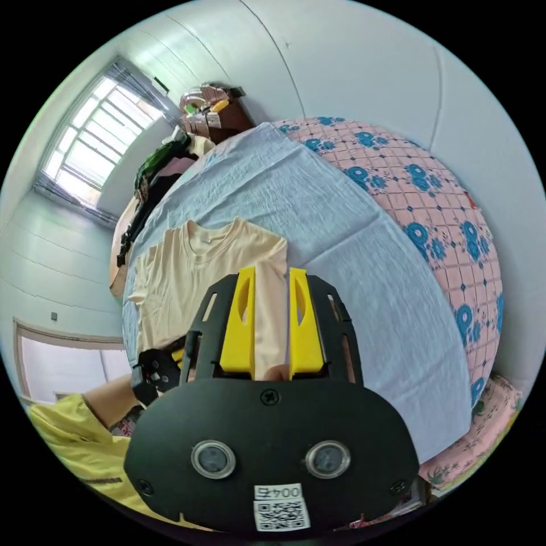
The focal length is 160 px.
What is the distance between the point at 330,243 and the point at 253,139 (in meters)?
0.483

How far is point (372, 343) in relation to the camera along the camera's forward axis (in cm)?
21.7

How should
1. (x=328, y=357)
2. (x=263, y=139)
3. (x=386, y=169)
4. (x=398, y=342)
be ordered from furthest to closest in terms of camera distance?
(x=263, y=139)
(x=386, y=169)
(x=398, y=342)
(x=328, y=357)

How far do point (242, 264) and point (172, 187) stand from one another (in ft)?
2.116

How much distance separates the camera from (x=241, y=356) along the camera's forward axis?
0.062m

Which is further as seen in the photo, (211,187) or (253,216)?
(211,187)

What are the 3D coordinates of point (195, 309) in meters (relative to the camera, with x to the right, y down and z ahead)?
(-0.197, 0.081, 0.359)

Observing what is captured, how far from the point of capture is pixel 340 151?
1.074 feet

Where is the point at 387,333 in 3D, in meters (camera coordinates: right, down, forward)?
(0.184, 0.093, 0.212)

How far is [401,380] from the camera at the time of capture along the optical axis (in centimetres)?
18.0

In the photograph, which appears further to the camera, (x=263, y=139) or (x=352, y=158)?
(x=263, y=139)

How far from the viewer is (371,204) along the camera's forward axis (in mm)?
265

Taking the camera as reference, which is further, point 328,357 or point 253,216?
point 253,216

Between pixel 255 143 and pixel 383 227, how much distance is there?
1.614ft

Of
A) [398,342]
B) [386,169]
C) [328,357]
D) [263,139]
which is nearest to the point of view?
[328,357]

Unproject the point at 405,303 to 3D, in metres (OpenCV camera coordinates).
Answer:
(0.219, 0.046, 0.210)

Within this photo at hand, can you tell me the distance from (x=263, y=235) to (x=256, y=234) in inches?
0.67

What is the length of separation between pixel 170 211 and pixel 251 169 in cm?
37.4

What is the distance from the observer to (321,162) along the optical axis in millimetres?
330

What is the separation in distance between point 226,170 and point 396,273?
56.3cm

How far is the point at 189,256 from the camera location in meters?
0.409

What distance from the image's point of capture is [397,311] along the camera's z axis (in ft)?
0.700

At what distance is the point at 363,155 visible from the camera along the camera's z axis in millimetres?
301
